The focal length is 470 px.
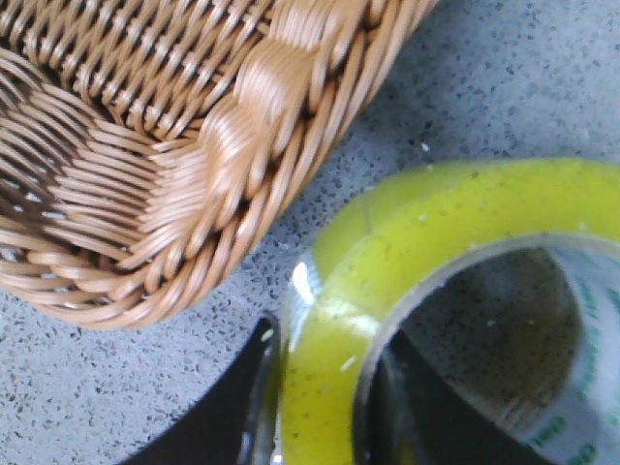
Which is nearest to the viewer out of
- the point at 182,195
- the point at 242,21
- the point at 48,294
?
the point at 48,294

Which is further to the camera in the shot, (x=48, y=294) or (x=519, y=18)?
(x=519, y=18)

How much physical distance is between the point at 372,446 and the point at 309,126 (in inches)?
2.65

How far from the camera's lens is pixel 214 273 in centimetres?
10.9

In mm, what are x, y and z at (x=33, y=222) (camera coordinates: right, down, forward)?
(-70, 0, 120)

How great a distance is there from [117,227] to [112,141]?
0.042 metres

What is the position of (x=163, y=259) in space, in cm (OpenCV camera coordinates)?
(-3.5, 0.9, 11.2)

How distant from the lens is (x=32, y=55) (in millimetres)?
162

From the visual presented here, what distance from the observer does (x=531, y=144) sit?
171mm

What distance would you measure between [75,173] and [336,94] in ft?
0.275

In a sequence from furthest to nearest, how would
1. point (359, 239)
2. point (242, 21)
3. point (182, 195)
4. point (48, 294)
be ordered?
1. point (242, 21)
2. point (182, 195)
3. point (48, 294)
4. point (359, 239)

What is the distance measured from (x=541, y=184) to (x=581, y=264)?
0.051m

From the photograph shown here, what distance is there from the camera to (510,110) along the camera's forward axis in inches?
6.71

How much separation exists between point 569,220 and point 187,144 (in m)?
0.117

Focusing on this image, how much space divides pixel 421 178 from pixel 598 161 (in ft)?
0.369

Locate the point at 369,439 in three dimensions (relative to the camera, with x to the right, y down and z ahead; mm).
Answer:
(11, 42, 92)

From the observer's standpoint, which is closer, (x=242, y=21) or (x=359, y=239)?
(x=359, y=239)

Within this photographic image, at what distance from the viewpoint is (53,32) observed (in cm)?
16.1

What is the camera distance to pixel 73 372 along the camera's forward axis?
18.0cm

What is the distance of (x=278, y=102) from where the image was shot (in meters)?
0.117

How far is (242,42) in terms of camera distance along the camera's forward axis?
0.160 meters

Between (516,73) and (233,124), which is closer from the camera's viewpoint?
(233,124)

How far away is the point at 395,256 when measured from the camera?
0.086 meters
